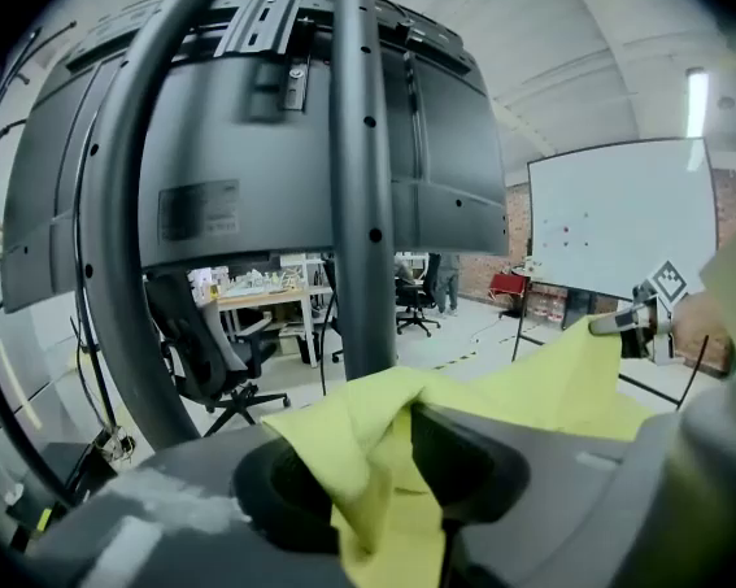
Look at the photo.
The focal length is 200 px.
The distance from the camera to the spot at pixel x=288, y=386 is 1.46m.
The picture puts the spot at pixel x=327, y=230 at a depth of 0.22m.
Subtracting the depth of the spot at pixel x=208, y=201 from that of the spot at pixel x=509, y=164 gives 2.56m.
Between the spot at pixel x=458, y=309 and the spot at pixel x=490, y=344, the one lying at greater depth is the spot at pixel x=458, y=309.
